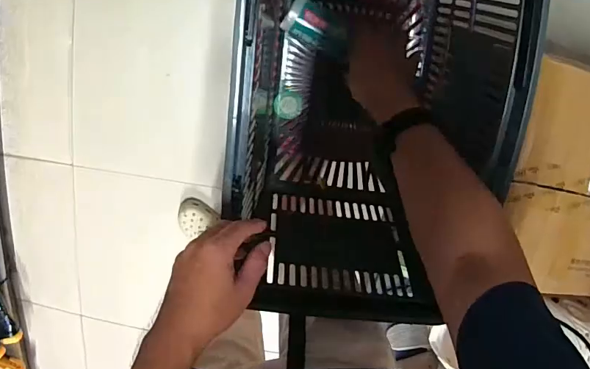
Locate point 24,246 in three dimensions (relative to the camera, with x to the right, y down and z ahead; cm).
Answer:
(-92.4, 22.0, 135.2)

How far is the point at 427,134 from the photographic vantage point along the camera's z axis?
0.44m

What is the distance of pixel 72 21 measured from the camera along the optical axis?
1.06m

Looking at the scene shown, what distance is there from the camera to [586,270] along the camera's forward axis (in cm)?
59.3

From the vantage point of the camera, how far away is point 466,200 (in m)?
0.39

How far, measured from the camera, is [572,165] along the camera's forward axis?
1.718 feet

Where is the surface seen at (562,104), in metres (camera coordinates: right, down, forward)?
(0.343, -0.097, 0.490)

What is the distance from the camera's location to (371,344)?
57.8 centimetres

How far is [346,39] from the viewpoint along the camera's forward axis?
593mm

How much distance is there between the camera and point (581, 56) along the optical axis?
1.15 m

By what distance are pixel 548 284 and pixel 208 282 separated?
49.9 centimetres

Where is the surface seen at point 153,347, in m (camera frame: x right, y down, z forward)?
(-0.123, 0.147, 0.372)

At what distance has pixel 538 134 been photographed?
1.653 ft
